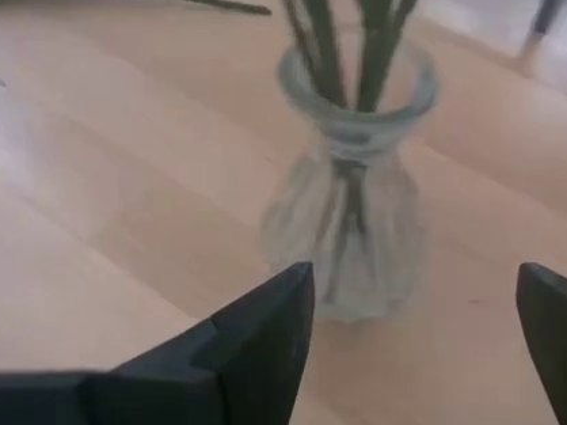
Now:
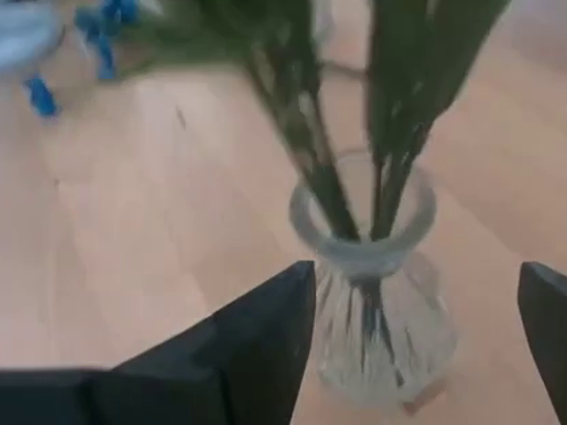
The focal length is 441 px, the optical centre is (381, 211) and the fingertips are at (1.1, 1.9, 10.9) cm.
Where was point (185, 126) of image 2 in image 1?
[2, 84]
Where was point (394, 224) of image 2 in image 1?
[381, 99]
